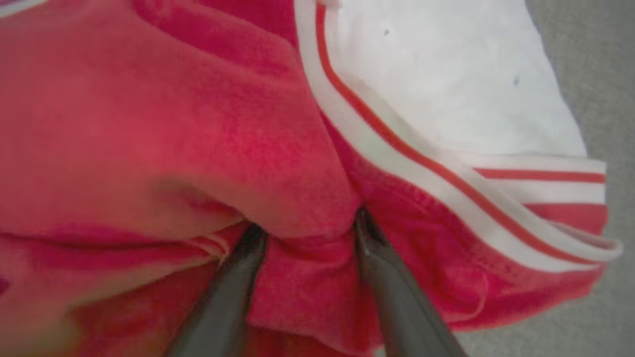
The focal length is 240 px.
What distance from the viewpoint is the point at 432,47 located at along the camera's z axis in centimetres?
10.5

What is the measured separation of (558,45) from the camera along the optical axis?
0.107m

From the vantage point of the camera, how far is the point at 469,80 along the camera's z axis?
0.342 feet

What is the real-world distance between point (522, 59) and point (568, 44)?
0.090ft

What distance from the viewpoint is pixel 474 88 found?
0.104 meters

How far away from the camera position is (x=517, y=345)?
0.096 m

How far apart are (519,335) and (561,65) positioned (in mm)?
121

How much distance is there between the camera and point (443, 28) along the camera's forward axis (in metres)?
0.106

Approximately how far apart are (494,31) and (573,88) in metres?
0.046

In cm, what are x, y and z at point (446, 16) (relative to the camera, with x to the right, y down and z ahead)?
(5.6, -6.7, 10.3)

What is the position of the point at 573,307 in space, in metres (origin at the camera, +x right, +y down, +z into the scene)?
(0.109, 0.058, 0.096)

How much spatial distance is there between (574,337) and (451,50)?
137mm

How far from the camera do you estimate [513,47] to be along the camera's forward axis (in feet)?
0.348

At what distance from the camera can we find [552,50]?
0.350 ft

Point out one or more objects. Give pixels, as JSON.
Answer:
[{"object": "shirt", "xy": [149, 124]}]
